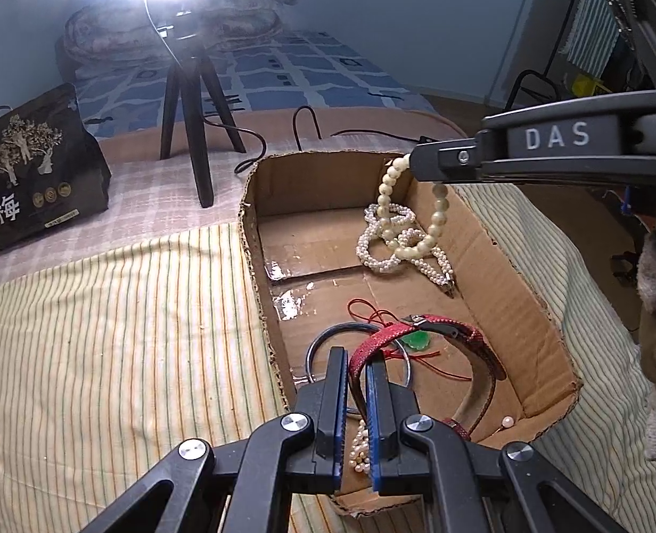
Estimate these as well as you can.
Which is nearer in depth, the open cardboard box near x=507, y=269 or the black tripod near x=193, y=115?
Looks like the open cardboard box.
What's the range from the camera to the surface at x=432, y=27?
Estimated at 1.346 metres.
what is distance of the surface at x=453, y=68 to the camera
About 1.565 metres from the camera.
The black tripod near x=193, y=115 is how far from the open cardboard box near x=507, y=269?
Somewhere around 0.312 metres.
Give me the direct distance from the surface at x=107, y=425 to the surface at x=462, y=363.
It's about 0.256 metres.
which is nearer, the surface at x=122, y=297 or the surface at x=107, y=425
I'd say the surface at x=107, y=425.
